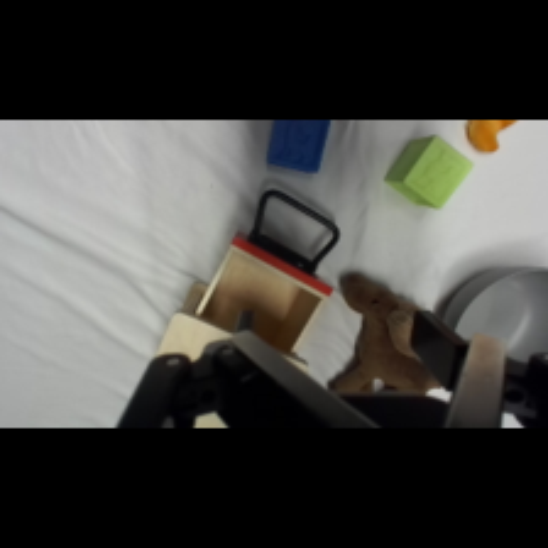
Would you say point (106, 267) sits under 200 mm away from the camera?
No
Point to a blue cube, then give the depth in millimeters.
(299, 143), 302 mm
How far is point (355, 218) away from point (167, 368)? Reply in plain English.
It's about 332 mm.
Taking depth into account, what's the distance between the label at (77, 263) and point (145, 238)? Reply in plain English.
The camera can't see the label from here.
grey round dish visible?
Yes
